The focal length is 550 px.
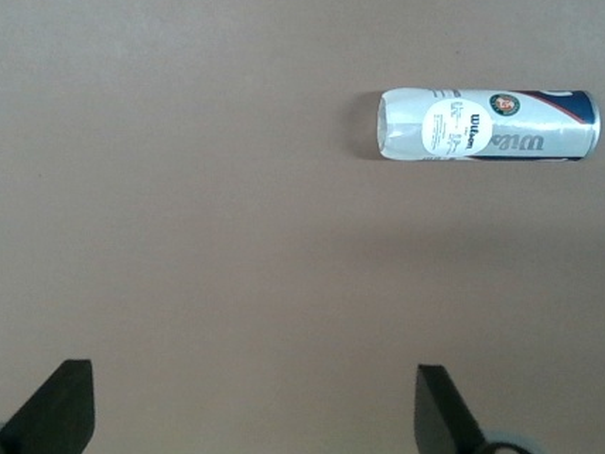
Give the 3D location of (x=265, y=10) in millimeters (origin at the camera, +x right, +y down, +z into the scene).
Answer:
(-41, -235, 578)

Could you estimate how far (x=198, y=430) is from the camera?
708 millimetres

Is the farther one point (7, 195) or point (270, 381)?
point (270, 381)

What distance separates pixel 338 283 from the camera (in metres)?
0.660

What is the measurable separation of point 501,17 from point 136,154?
432 mm

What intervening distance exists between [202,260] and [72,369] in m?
0.510

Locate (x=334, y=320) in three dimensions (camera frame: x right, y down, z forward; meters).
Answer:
(0.038, 0.112, 0.673)

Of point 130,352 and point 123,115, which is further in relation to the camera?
point 130,352

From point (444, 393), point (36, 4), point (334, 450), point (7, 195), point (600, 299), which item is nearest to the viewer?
point (444, 393)

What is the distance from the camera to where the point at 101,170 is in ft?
2.034

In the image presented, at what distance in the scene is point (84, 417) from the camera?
0.148 m

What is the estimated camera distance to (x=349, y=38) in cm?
58.8

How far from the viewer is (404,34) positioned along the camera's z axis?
0.588 m

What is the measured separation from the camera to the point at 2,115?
60.2cm

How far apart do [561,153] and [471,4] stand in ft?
0.609

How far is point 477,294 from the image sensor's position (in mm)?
667

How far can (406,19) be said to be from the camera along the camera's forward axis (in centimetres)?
58.3

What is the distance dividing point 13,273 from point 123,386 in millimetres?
193

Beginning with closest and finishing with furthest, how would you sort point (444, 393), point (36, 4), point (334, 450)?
point (444, 393) → point (36, 4) → point (334, 450)

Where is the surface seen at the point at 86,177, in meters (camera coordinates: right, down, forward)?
(-0.248, -0.057, 0.622)

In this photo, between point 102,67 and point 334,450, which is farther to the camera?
point 334,450

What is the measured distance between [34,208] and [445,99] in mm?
477

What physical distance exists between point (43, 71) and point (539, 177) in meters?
0.574
